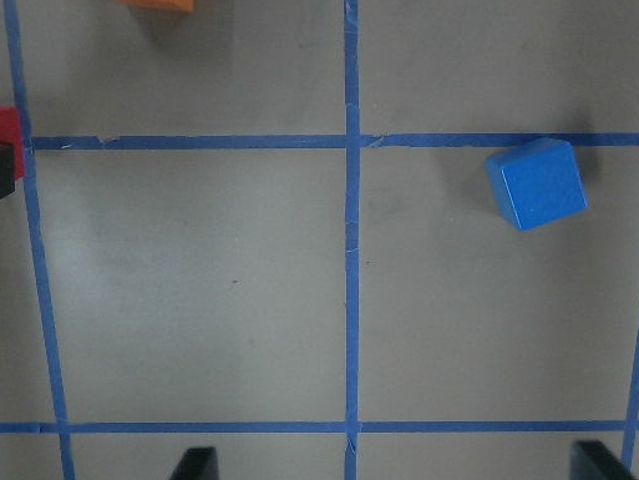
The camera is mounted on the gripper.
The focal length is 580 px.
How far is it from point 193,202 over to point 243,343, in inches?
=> 4.8 in
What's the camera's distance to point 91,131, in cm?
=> 44.2 cm
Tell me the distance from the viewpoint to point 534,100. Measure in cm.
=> 41.8 cm
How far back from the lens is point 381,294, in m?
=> 0.460 m
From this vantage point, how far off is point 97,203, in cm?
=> 45.5 cm
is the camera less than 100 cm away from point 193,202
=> yes
